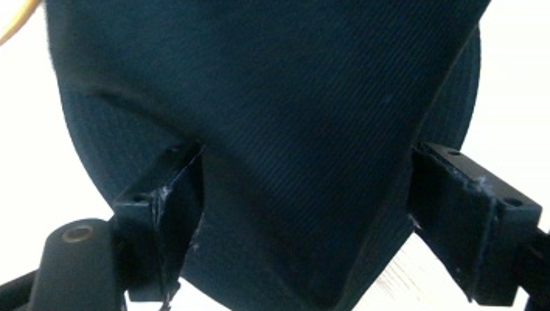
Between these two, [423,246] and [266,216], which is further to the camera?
[423,246]

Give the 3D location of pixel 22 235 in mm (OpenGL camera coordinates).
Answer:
(-147, -47, -196)

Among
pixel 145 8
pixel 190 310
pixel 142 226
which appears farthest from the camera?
pixel 190 310

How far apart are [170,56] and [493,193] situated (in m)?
0.153

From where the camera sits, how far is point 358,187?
17.6 centimetres

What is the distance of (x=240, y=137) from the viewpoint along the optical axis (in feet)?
0.560

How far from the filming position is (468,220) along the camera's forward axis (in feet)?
0.257

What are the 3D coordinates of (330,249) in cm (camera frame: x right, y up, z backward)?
(2.9, -5.0, -18.1)

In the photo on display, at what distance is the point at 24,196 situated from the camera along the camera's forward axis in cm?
19.5

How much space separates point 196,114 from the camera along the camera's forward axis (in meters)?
0.172

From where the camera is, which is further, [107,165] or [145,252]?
[107,165]

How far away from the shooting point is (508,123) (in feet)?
0.695

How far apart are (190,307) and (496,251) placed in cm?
17.7

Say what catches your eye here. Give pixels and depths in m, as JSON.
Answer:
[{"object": "dark cloth", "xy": [294, 118], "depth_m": 0.172}]

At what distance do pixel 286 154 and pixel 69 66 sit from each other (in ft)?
0.421

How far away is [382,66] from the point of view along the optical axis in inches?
6.69

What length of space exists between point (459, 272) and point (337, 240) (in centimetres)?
10.0

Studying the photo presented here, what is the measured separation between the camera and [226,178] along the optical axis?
0.175m
